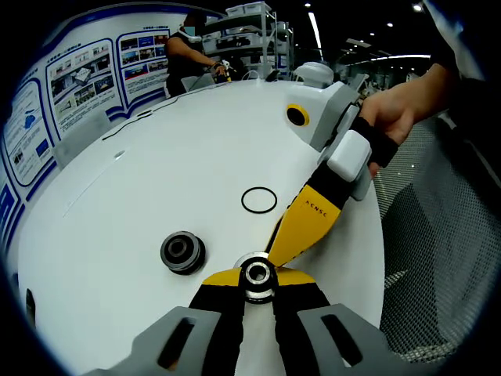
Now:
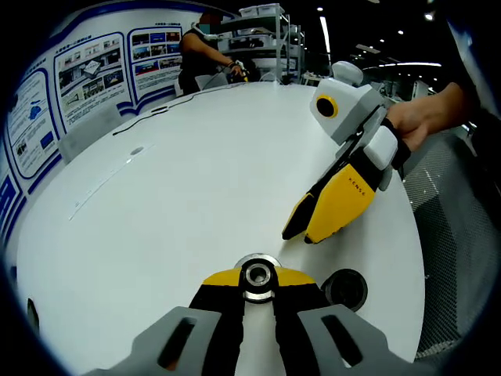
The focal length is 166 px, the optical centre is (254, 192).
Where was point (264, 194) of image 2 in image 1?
[209, 184]
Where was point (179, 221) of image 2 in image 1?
[140, 209]
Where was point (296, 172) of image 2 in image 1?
[244, 163]
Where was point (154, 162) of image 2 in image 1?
[131, 163]
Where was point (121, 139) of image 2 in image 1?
[110, 143]
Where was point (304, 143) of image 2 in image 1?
[262, 136]
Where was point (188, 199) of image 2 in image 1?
[149, 191]
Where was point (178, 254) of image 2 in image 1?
[135, 235]
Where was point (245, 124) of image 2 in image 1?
[214, 122]
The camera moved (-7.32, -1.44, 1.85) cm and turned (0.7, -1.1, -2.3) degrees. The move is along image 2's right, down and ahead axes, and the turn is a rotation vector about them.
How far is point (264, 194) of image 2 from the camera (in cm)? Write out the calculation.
Same point in image 1: (209, 184)
Lens distortion: small
Without the rotation = (209, 184) rotated by (-0.7, 1.1, 2.3) degrees = (213, 184)
Shift in x = 213 − 264 = -51 px
Pixels from centre = 213 − 254 = -41 px
Depth = (focal length × move right − pixels from centre × move ahead) ÷ shift = (166 × (-7.32) − (-41) × 1.85) ÷ (-51) = (-1215.12 − (-75.85)) ÷ (-51) = -1139.27 ÷ (-51) = 22.3 cm
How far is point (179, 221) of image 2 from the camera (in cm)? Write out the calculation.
Same point in image 1: (140, 209)
Lens distortion: too large to triangulate
Estimated depth ≈ 18.4 cm
